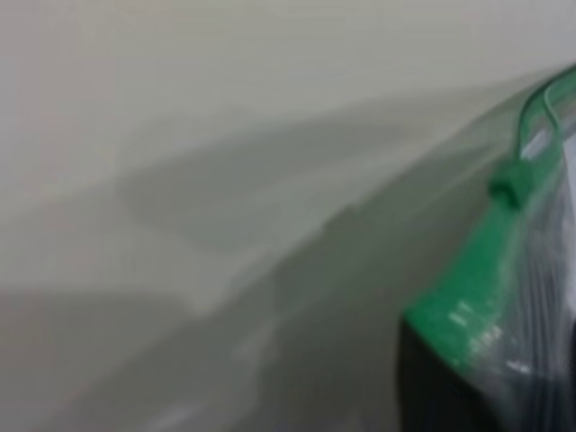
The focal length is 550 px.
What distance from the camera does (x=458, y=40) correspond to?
0.685 feet

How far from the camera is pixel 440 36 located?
203 millimetres

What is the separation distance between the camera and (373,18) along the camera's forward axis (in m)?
0.185

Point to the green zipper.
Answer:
(468,305)

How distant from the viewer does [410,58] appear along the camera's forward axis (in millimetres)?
191

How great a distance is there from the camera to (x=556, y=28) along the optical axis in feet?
0.836

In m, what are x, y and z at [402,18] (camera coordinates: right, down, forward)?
(0.038, -0.071, 0.194)

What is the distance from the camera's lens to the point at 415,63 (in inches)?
7.58

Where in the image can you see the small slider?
(513, 180)

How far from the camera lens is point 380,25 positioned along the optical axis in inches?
7.33

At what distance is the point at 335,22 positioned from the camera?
0.574ft

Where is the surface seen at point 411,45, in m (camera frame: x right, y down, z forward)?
(0.041, -0.062, 0.193)
